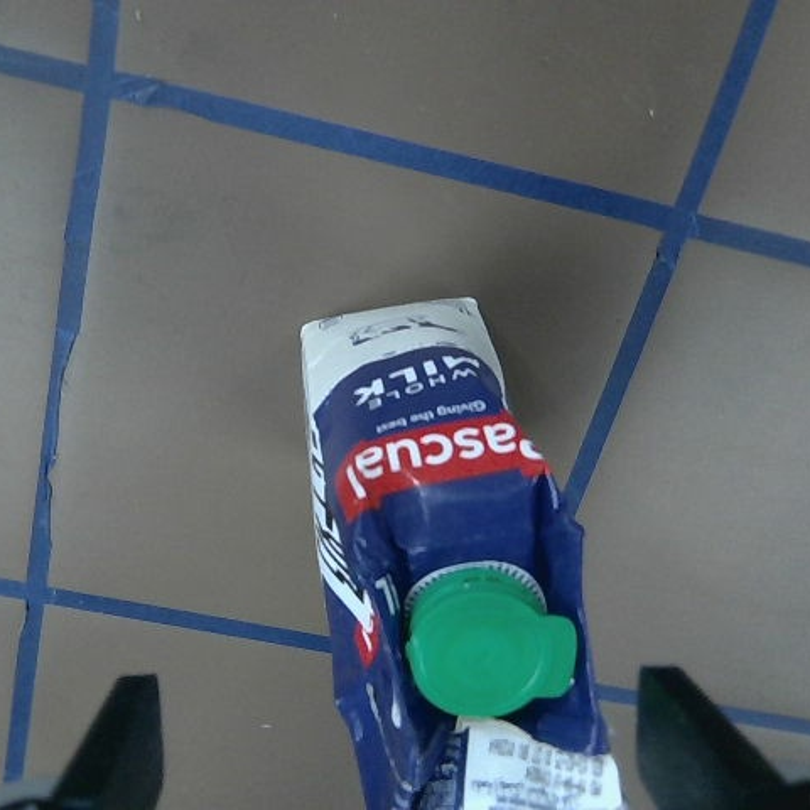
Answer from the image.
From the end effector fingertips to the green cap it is 22 mm.
